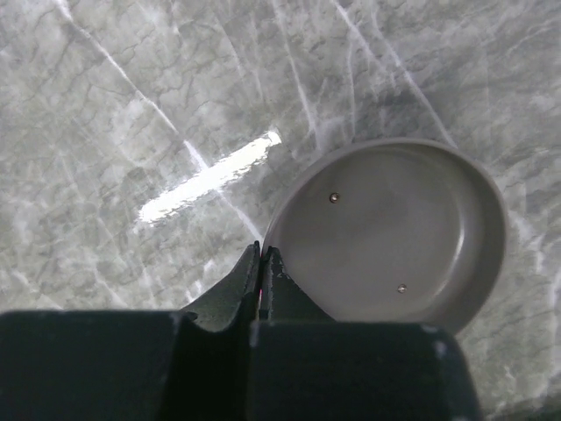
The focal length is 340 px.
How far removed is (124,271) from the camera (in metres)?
0.197

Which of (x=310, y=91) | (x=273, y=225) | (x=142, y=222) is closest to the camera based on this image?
(x=273, y=225)

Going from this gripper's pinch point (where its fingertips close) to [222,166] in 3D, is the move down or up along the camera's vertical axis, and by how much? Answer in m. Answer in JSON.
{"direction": "up", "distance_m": 0.042}

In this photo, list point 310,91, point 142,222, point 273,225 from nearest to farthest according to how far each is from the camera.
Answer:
point 273,225, point 310,91, point 142,222

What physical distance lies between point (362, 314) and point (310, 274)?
3.9 cm

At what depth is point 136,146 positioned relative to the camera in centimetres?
17.9

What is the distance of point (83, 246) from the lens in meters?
0.194

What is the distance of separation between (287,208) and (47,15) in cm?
15.0

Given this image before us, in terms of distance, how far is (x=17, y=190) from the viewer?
0.189 meters

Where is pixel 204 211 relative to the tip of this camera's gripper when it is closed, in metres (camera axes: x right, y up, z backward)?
(-0.034, 0.018, -0.036)

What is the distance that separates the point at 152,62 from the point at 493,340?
0.238 meters

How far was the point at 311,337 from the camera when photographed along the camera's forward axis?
32 millimetres

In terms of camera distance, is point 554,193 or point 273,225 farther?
point 554,193

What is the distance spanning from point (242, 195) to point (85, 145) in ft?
0.286

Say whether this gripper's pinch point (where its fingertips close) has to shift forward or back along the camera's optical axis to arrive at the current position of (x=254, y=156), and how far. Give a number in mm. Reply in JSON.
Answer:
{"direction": "forward", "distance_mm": 27}

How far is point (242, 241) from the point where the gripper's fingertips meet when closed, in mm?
42

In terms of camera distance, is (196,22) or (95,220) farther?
(95,220)

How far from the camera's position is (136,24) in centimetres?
16.5

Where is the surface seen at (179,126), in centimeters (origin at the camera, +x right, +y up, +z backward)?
(-5.1, 4.4, -17.5)

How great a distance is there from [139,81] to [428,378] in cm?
18.2

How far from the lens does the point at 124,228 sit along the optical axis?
0.190 metres

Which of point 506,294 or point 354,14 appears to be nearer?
point 354,14

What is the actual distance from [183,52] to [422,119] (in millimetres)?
122

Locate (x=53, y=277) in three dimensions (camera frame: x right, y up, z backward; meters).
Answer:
(-0.134, -0.038, -0.201)

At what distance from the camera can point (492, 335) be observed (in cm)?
19.3

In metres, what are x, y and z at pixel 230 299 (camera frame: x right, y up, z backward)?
(-0.012, -0.022, -0.087)

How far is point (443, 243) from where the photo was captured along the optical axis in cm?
17.5
